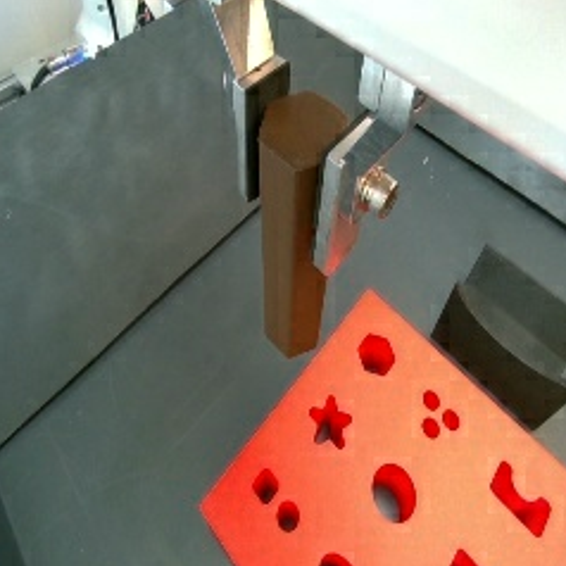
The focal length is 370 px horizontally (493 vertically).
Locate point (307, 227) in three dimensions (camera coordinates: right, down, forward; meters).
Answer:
(0.010, -0.016, 0.144)

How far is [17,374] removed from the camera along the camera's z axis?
35.5cm

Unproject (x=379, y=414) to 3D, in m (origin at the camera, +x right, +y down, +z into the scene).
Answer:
(0.086, 0.088, 0.334)

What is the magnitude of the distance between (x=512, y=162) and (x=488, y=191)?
4.5 centimetres

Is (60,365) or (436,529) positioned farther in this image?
(60,365)

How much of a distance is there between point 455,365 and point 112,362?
38.0 centimetres

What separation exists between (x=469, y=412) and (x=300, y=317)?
233 mm

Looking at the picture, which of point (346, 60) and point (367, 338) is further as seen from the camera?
point (346, 60)

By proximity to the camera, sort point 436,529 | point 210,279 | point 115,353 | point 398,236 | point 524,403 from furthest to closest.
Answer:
point 398,236
point 210,279
point 115,353
point 524,403
point 436,529

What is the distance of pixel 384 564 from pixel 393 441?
7.4 cm

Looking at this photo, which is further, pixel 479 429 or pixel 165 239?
pixel 165 239

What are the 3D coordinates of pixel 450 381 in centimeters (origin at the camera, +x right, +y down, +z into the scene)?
(15.6, 6.9, 34.9)

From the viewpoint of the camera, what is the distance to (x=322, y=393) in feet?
1.126

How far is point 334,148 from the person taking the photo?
12.3 cm

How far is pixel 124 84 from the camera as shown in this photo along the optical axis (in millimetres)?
356

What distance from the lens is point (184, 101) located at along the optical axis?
410 mm

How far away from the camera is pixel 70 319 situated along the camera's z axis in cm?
37.8

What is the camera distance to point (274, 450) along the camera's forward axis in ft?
1.045

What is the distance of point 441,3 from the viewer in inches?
2.74

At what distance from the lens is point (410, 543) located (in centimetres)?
28.7

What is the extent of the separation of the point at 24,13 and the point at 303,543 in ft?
2.629

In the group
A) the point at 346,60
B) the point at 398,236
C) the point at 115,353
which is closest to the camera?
the point at 115,353

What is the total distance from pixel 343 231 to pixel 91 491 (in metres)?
0.336
